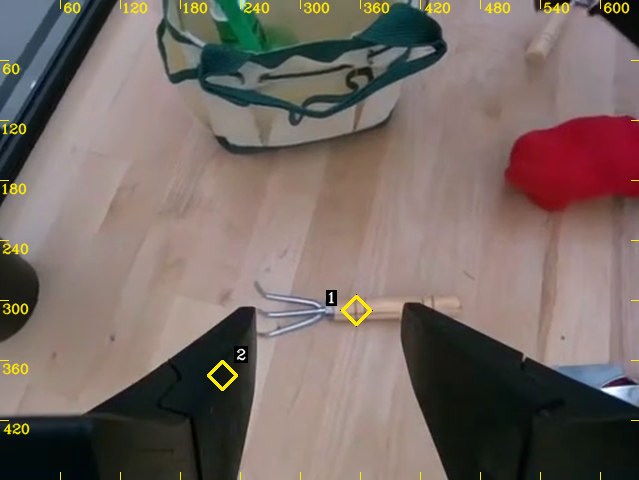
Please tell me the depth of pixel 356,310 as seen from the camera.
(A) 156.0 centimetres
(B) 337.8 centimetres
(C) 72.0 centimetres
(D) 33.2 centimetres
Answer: (D)
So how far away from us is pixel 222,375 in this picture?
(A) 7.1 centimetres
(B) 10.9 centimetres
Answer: (A)
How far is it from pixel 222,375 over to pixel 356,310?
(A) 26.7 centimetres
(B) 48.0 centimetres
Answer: (A)
